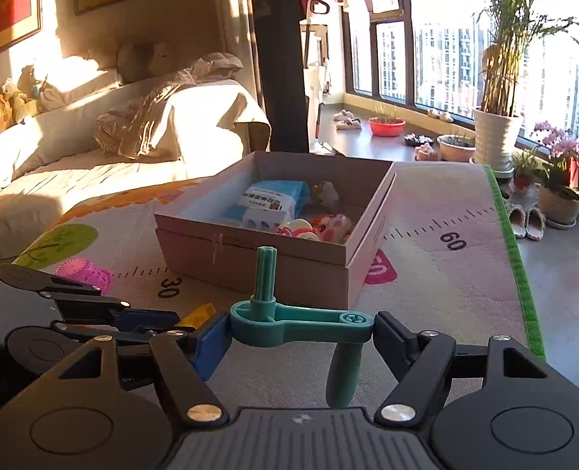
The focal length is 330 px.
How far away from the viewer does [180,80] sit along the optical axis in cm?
105.1

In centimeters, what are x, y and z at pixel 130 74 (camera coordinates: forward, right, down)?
(138.3, -81.8, -81.8)

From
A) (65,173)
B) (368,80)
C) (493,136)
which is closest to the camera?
(65,173)

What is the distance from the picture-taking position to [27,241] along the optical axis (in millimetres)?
940

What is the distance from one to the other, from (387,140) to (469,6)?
1415 mm

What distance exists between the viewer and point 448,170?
45.8 cm

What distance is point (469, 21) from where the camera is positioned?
1964 mm

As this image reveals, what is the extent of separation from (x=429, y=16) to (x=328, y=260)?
3.133 meters

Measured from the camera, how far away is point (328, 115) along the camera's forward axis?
3450 millimetres

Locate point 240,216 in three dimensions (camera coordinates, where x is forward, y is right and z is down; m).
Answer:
(0.350, -0.053, -0.020)

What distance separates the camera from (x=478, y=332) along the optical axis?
21.7 centimetres

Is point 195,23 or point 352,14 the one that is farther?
point 352,14

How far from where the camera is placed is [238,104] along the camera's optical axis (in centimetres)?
97.2

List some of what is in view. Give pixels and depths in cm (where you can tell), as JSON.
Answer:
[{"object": "open cardboard box", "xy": [249, 267]}, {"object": "pink mesh basket", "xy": [84, 272]}, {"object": "green crank handle", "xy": [297, 327], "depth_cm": 11.7}]

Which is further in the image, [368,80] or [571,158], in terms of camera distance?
[368,80]

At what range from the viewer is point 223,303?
0.941 feet

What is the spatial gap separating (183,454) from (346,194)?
0.381 m

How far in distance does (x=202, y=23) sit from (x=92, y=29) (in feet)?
2.087
